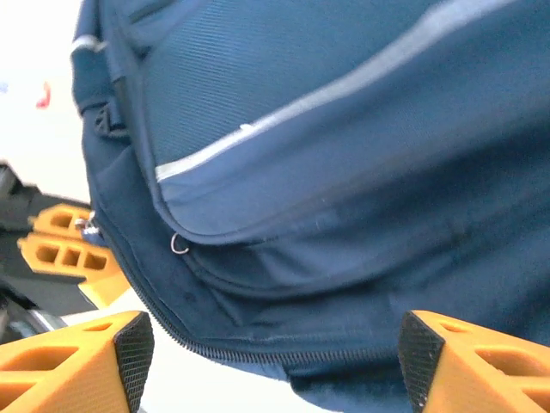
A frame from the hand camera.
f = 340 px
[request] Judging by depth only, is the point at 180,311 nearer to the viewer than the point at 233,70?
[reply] No
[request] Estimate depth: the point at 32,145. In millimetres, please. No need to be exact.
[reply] 470
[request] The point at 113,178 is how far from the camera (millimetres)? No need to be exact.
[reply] 199
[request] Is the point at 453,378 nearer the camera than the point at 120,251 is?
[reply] Yes
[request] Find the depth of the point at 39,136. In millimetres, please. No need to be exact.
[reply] 460
